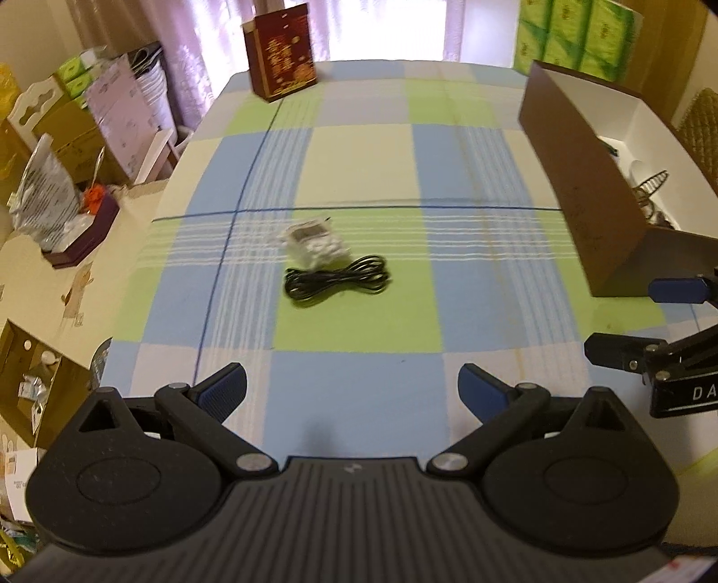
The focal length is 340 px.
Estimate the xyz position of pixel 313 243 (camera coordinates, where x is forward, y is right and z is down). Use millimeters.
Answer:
(295, -36, -38)

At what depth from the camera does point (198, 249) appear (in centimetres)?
35.4

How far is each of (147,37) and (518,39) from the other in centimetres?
155.7

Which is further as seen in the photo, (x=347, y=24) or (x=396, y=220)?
(x=347, y=24)

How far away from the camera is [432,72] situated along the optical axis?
555 millimetres

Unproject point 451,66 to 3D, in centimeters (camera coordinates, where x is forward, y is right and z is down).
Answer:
(57.5, 20.6, -46.4)

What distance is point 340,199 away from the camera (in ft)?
1.243

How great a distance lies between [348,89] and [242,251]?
37.2 centimetres

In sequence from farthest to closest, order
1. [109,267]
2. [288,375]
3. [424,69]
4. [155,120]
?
[155,120] > [109,267] > [424,69] > [288,375]

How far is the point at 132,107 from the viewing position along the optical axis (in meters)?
0.922

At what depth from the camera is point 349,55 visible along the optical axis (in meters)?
1.294

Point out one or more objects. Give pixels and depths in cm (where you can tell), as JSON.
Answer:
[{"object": "coiled black cable", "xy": [337, 280]}, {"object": "checked tabletop", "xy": [359, 171], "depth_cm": 40.2}]

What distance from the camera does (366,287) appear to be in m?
0.310

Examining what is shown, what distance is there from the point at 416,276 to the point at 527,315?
0.115 meters

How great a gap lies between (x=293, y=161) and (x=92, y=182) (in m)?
0.854

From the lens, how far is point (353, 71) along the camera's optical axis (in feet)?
1.852

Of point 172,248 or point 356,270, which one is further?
point 172,248

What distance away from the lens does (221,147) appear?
452 mm
